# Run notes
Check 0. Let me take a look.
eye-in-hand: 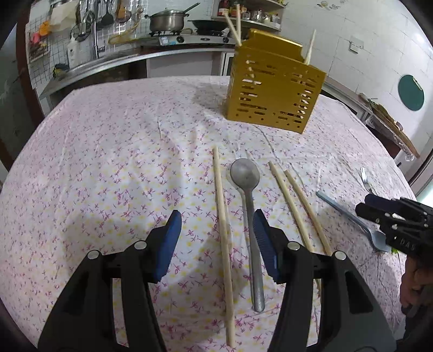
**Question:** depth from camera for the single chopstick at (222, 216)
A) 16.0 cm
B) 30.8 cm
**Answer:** A

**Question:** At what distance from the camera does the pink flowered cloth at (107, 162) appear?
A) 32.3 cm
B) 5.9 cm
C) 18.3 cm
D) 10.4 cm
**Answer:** C

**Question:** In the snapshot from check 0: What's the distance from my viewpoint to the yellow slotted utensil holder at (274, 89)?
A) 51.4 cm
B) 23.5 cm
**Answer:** B

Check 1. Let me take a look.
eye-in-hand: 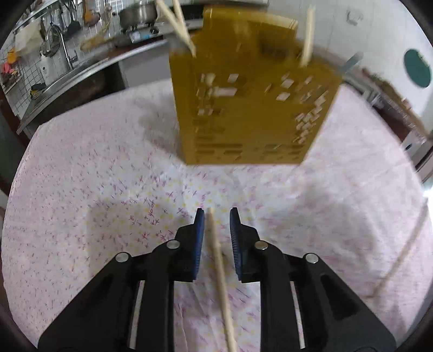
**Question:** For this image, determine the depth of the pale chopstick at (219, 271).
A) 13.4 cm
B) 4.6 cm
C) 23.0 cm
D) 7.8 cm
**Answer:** A

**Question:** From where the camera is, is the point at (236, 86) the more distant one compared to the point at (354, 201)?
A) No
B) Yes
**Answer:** A

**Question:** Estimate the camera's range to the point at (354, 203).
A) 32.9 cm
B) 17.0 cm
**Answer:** B

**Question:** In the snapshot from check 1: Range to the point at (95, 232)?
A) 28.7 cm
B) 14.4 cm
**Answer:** B

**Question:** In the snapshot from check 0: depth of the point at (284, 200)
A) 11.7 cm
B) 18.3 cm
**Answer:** B

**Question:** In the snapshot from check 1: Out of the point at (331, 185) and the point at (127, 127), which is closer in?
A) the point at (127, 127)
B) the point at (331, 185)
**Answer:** B

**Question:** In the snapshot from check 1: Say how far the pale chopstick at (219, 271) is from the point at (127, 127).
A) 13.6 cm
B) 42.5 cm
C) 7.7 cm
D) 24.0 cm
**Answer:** D

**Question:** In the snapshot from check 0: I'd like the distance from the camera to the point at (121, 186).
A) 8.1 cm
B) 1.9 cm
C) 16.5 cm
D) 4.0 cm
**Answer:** C

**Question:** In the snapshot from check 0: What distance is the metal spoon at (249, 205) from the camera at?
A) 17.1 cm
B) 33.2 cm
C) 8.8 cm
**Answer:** A

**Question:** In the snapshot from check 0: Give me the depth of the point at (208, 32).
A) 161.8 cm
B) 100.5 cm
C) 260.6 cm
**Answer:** B

